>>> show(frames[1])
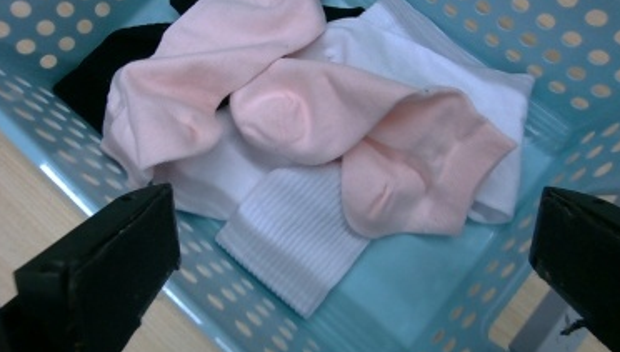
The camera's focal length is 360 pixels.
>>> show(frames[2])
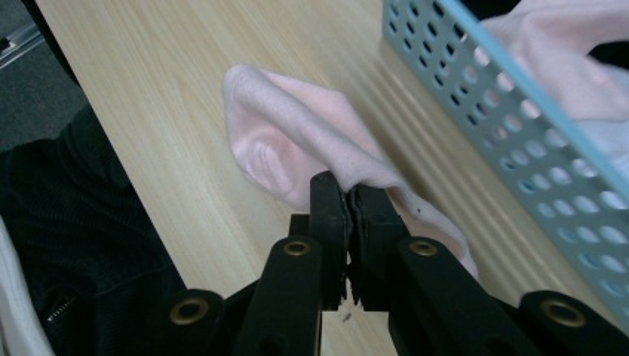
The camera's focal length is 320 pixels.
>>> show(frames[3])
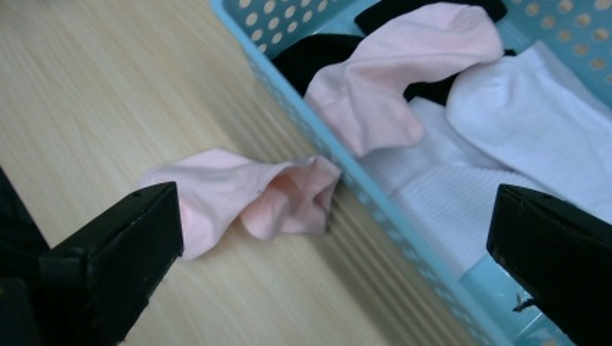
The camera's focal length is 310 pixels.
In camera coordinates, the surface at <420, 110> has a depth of 230 millimetres.
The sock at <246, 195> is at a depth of 213 millimetres.
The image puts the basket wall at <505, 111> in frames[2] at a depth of 143 millimetres.
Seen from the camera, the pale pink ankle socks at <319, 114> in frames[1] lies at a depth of 183 millimetres.
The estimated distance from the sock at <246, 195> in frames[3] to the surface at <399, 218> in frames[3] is 107 millimetres.
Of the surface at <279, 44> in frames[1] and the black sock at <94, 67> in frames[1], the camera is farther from the black sock at <94, 67> in frames[1].
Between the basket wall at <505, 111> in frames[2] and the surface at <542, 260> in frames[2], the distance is 93 millimetres.
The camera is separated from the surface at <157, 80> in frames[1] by 192 millimetres.
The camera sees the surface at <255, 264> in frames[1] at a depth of 198 millimetres.
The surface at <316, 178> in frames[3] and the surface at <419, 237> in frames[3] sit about 93 millimetres from each other.
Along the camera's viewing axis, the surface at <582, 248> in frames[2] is 156 millimetres out.
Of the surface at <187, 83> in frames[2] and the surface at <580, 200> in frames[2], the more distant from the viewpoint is the surface at <187, 83> in frames[2].
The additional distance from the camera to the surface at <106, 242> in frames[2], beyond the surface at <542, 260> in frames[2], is 95 millimetres.
